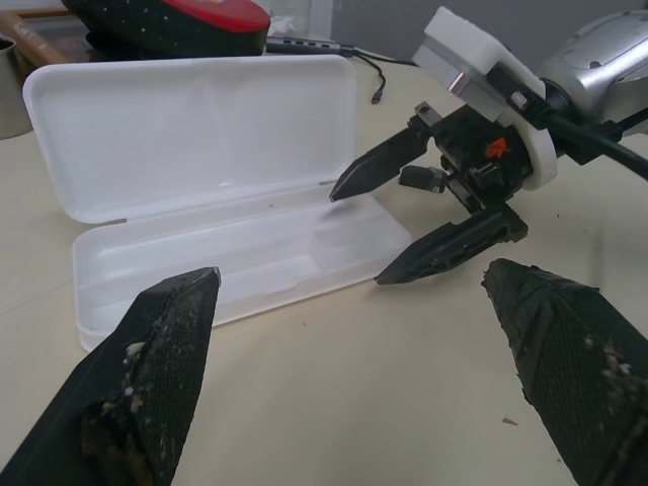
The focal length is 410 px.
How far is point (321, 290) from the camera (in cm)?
23.8
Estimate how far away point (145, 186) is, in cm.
25.8
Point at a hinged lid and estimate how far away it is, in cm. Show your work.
Location: (143, 139)
Opposite edges: (40, 145), (353, 132)
Span in the image = sqrt((353 - 40)^2 + (145 - 132)^2) = 313 px
Actual span ≈ 20.0 cm
Distance = focal length * actual span / span in the image = 410 * 20.0 / 313 = 26.2 cm
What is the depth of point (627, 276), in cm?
28.0
